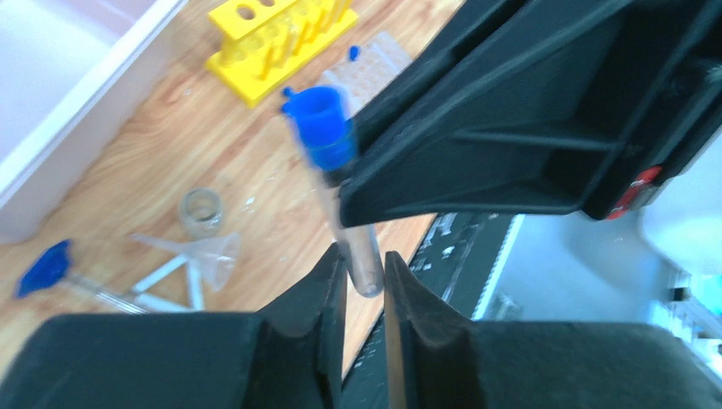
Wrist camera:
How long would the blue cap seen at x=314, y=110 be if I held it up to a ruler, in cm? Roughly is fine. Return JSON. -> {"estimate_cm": 2}
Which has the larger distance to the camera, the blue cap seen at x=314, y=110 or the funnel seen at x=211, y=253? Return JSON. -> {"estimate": "funnel"}
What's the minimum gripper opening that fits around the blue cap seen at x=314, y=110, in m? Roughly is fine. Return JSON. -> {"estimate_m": 0.01}
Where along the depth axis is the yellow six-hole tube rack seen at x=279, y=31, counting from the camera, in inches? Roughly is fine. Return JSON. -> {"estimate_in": 19}
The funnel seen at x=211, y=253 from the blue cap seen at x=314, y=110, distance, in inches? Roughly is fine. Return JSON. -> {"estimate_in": 14}
